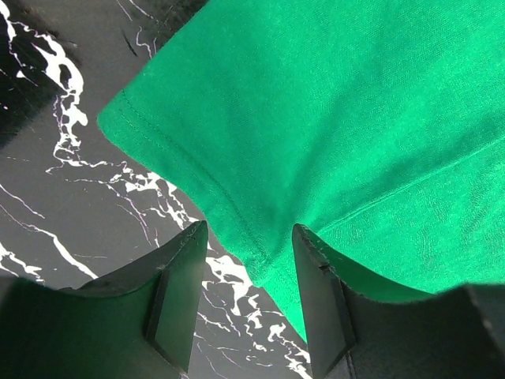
- Is the gripper pointing at the green cloth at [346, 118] tightly enough, meaning within 2.7 cm?
- no
- I need the approach-axis distance from the fingertips to the green cloth. Roughly is fine.
- approx. 4 cm
